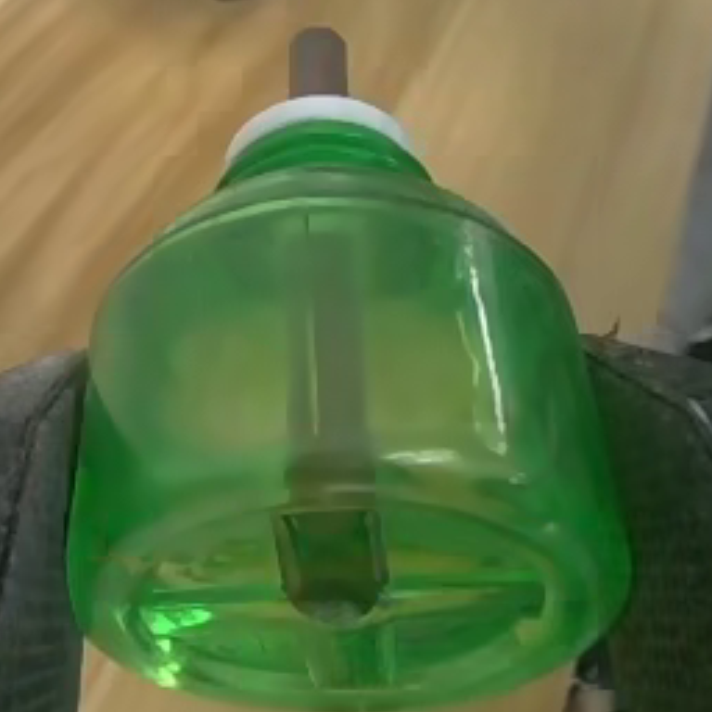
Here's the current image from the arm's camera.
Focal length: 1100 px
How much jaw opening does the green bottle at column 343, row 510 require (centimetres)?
4.8 cm

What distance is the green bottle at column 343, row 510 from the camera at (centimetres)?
7.6 cm

